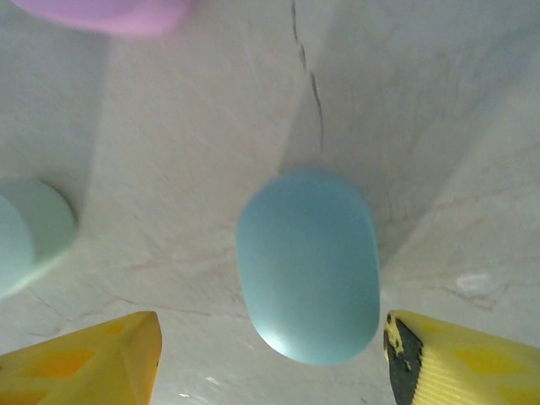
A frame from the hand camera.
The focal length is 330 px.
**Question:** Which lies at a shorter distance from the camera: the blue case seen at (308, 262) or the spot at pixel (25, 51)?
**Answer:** blue case seen at (308, 262)

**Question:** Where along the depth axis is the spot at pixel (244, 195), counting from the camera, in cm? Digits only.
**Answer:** 11.9

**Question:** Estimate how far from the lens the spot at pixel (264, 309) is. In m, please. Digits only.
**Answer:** 0.101

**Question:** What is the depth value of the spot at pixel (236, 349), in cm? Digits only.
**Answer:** 13.9

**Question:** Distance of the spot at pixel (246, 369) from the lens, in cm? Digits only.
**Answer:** 14.1

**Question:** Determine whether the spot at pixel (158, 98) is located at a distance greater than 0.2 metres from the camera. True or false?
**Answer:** False.

